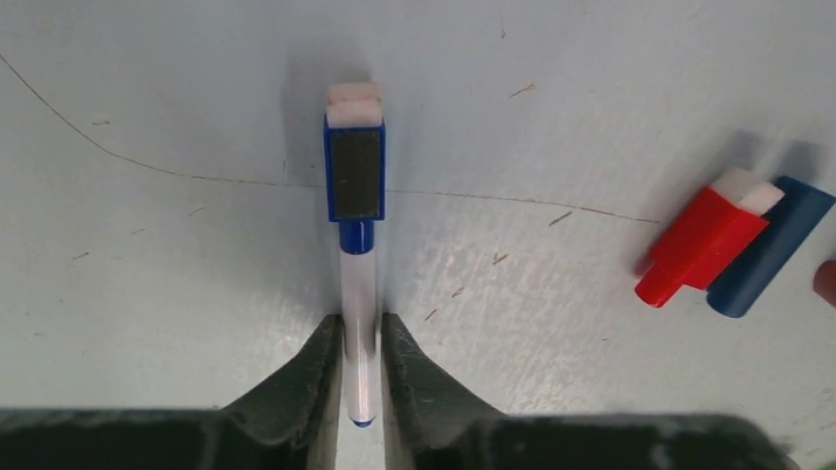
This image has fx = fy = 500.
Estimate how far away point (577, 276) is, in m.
0.145
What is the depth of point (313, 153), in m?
0.119
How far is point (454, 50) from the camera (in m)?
0.107
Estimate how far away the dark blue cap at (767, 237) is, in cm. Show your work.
Physical size ≈ 4.0 cm
Edge pixels: (711, 307), (810, 185)
Apparent size = sqrt((810 - 711)^2 + (307 - 185)^2) = 157 px
Distance from the camera = focal length * physical size / apparent size = 500 * 4.0 / 157 = 12.7 cm
